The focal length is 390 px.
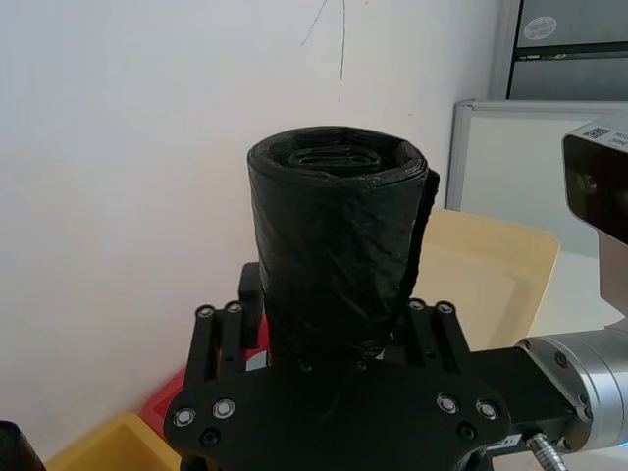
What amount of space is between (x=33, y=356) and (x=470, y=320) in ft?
1.643

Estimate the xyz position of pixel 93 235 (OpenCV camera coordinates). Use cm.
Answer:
(-15.9, -0.1, 27.8)

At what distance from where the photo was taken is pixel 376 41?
527mm

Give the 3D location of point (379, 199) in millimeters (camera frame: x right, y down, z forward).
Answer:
(19, -10, 109)

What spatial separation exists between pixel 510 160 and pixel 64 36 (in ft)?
2.687

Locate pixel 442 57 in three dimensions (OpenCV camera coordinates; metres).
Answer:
(0.244, -0.340, 0.726)

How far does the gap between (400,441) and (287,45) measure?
384 mm

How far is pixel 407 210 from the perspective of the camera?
0.385ft

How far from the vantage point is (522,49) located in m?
1.000

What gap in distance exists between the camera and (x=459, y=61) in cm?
81.2

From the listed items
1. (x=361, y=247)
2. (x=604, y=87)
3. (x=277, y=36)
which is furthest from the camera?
(x=604, y=87)

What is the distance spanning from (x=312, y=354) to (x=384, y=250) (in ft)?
0.162

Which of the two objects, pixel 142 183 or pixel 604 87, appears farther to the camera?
pixel 604 87

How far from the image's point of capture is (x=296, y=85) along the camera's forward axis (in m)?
0.418

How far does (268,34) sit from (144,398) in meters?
0.358

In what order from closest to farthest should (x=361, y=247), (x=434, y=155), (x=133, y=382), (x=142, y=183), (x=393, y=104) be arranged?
(x=361, y=247), (x=142, y=183), (x=133, y=382), (x=393, y=104), (x=434, y=155)

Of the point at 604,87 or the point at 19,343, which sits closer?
the point at 19,343

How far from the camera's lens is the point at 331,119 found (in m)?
0.486

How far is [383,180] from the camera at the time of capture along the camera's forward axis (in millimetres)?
109

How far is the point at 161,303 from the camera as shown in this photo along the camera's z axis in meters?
0.341

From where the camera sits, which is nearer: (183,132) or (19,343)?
(19,343)

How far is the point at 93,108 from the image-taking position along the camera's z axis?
25.9 centimetres

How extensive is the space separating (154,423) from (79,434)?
0.179ft
